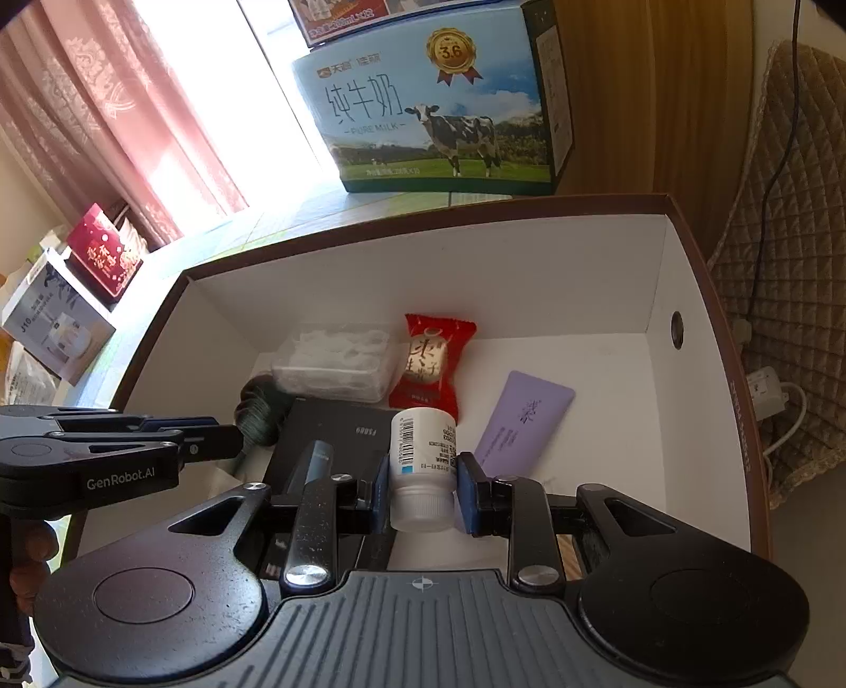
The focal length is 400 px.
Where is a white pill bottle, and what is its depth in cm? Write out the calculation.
Pixel: (423, 455)
Edges: (422, 407), (422, 532)
Apparent size = 532 - 407 = 125 px
Actual size ≈ 4.2 cm
Depth = focal length * actual size / apparent size = 400 * 4.2 / 125 = 13.4 cm
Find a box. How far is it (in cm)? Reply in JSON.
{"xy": [709, 339], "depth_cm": 13.1}
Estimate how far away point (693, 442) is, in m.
0.152
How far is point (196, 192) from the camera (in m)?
1.319
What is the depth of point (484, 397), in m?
0.261
